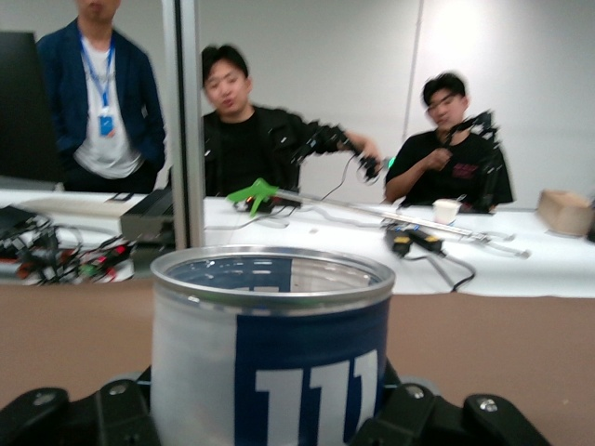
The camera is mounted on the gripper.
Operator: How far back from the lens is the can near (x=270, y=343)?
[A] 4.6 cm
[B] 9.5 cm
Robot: B
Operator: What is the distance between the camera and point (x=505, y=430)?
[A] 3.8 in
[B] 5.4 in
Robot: A
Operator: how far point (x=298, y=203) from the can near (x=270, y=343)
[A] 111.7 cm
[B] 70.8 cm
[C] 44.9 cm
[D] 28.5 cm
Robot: A
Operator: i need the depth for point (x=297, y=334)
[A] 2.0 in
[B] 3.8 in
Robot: B
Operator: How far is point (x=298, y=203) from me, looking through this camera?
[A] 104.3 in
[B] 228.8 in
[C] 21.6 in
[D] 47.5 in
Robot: D
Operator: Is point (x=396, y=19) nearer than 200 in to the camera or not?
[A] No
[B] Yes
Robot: B
